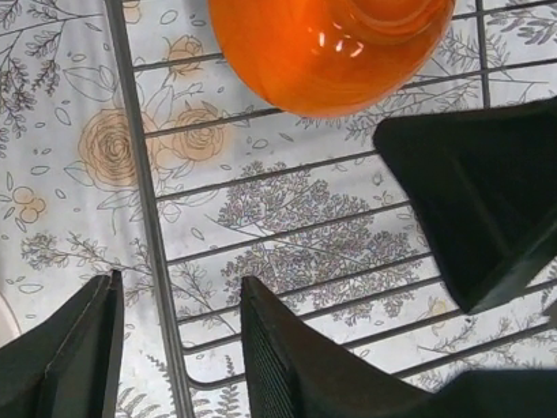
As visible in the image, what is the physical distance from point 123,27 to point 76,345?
0.215m

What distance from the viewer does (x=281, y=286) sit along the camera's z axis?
0.324m

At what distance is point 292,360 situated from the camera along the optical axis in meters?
0.090

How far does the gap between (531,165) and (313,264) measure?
168 millimetres

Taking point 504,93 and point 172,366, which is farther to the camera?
point 504,93

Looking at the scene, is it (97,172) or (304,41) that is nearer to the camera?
(304,41)

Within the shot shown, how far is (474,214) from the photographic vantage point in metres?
0.191

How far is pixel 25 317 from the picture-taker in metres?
0.270

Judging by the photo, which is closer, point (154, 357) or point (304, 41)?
point (304, 41)

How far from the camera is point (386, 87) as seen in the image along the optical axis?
0.266 meters

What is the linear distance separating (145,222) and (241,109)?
3.00 inches

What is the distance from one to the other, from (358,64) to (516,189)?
0.311 ft

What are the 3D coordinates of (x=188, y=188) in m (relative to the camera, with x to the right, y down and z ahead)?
(-0.046, -0.010, 0.295)

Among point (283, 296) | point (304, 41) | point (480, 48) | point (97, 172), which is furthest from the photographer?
point (480, 48)

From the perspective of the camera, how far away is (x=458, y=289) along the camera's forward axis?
7.26 inches

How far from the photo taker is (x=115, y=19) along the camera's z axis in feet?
0.885

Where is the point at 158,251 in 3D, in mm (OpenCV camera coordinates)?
(-61, 21, 290)

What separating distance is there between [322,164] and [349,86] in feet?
0.233

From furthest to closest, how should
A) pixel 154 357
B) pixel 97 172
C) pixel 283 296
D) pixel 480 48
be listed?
1. pixel 480 48
2. pixel 283 296
3. pixel 154 357
4. pixel 97 172

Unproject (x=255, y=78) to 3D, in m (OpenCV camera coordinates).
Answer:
(-0.011, -0.058, 0.263)

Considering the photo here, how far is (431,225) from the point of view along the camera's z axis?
20.2 centimetres

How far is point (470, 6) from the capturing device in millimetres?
350

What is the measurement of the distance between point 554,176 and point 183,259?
0.162m
